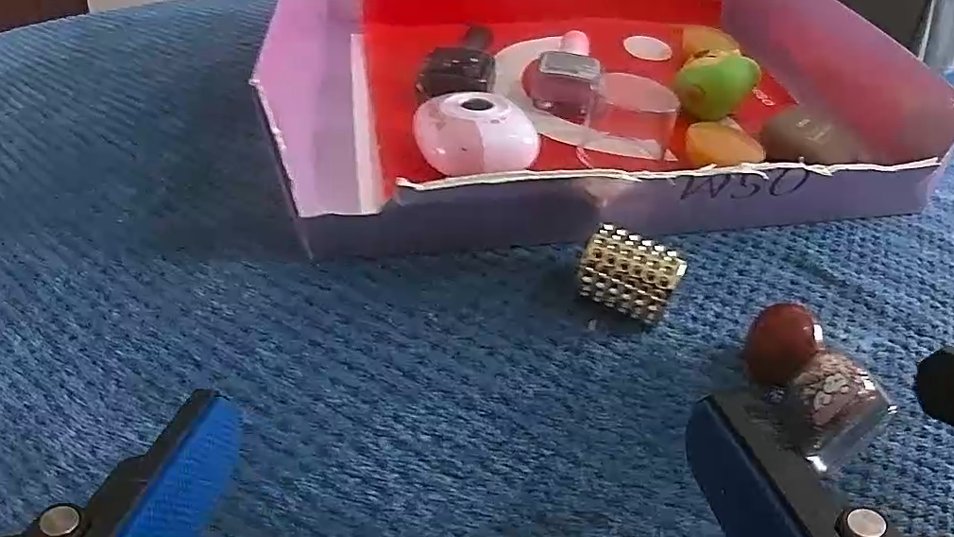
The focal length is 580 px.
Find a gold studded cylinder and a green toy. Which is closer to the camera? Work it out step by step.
Gold studded cylinder: at (630, 278), depth ≈ 17.0 cm
Green toy: at (717, 84), depth ≈ 26.5 cm
Compare the depths: 17.0 < 26.5
Closer to the camera: gold studded cylinder
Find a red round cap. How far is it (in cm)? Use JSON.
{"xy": [782, 343], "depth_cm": 15.4}
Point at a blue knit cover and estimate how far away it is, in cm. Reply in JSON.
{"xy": [40, 248], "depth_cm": 18.6}
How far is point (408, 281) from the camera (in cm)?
18.8
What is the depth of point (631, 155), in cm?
24.7
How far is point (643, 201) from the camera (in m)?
0.186
